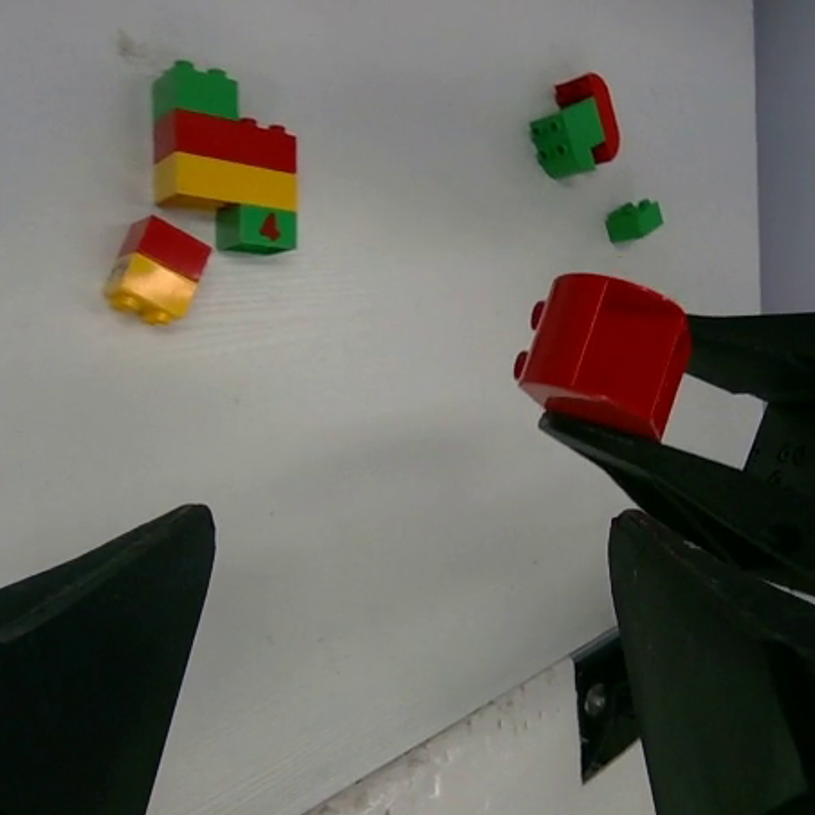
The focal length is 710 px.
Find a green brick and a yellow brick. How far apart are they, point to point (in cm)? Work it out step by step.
Green brick: at (208, 92), depth ~ 32.8 cm
Yellow brick: at (188, 179), depth ~ 32.6 cm
Gap in the image plane ~ 4.3 cm
Depth gap = 32.8 - 32.6 = 0.2 cm
Straight-line distance = sqrt(gap in the image plane**2 + depth gap**2) = sqrt(4.3**2 + 0.2**2) = 4.3 cm
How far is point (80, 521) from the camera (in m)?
0.339
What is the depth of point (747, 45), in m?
0.679
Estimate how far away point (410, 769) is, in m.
0.487
